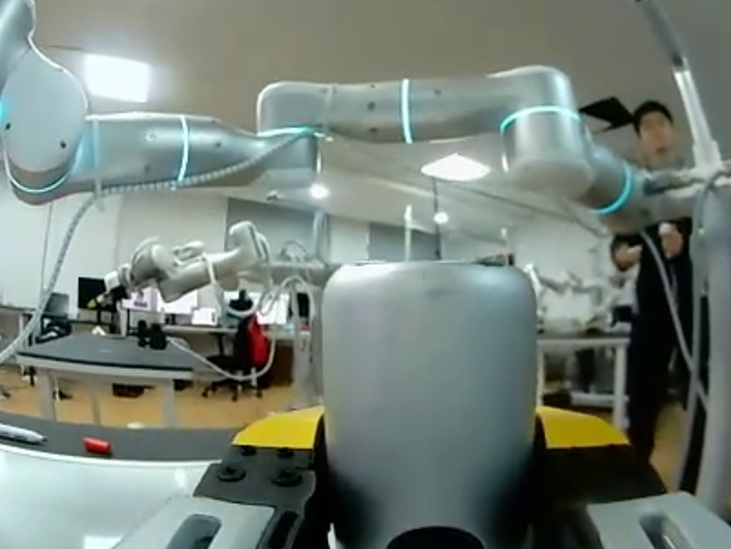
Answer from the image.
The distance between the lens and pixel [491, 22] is 1.87 m.
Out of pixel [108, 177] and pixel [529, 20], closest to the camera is pixel [108, 177].
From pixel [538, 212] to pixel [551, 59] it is 2.88 m.
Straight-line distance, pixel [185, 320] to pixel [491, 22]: 4.53 m.
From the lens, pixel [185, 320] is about 4.52 m away.
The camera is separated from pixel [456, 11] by 1.83 m.
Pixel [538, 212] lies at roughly 4.71 m from the camera.
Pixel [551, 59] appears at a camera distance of 2.11 m.
